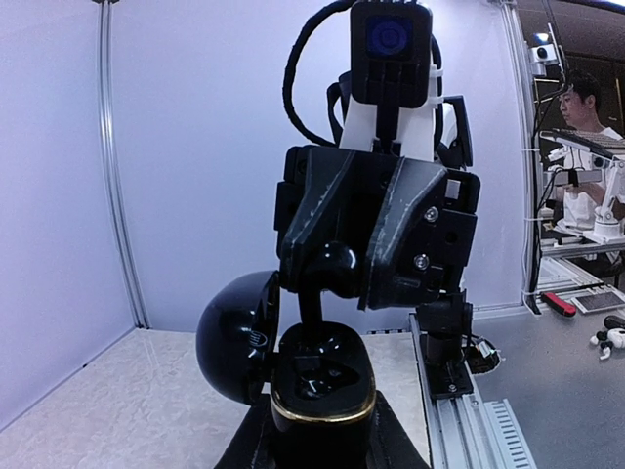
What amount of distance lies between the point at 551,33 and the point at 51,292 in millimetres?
1227

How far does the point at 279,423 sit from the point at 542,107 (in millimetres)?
795

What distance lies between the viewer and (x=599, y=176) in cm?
62.1

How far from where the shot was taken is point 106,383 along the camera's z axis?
568 millimetres

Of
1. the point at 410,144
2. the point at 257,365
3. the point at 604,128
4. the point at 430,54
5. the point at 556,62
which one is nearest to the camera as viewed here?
the point at 257,365

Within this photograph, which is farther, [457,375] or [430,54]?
[457,375]

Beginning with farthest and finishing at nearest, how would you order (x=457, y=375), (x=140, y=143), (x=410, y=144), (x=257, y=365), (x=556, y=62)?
(x=140, y=143) > (x=556, y=62) > (x=457, y=375) > (x=410, y=144) > (x=257, y=365)

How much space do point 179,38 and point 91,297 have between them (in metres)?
0.679

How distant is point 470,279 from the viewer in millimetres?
727

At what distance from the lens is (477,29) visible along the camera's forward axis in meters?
0.606

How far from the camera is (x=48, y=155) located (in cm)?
60.4

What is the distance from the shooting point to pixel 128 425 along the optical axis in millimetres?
448

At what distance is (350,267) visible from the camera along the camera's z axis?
3.84 inches

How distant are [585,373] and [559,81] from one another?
0.603 meters

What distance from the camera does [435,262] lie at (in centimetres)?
15.9

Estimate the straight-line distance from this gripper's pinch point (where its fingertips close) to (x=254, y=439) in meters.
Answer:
0.034

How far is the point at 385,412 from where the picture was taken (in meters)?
0.074

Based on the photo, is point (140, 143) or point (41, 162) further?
point (140, 143)

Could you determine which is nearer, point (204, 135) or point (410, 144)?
point (410, 144)

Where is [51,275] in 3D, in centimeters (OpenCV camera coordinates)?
(-57.7, 8.8, 60.5)

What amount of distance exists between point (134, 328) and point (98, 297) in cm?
17.1

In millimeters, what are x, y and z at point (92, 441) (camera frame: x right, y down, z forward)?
(-350, 325, 399)

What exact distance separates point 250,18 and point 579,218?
1.347 meters

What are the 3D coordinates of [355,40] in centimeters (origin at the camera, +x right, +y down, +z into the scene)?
(1.8, -8.4, 13.2)

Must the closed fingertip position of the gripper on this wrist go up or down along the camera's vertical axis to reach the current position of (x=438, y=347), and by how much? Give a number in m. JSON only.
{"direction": "down", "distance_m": 0.135}

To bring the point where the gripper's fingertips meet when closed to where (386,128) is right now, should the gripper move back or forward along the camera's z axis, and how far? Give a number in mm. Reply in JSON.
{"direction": "forward", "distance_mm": 66}

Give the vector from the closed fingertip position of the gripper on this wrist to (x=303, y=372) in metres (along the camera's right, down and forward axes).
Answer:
(-0.004, -0.020, -0.021)
